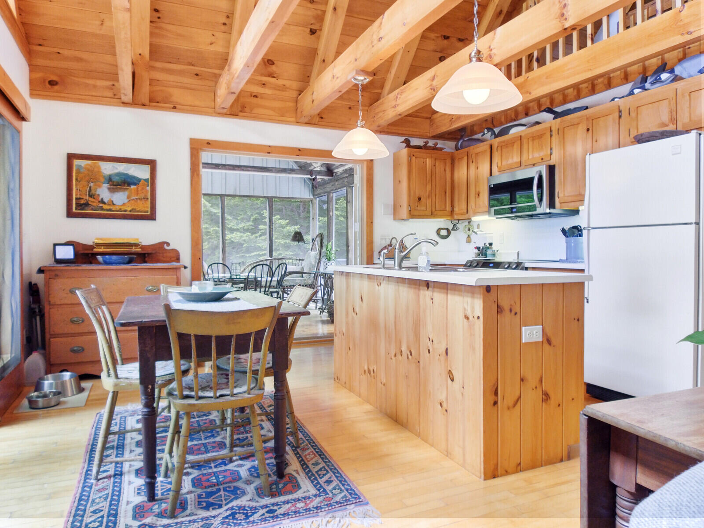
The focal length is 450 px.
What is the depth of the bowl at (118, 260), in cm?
385.7
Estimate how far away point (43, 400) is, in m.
2.999
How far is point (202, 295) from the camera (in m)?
2.332
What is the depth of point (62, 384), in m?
3.185
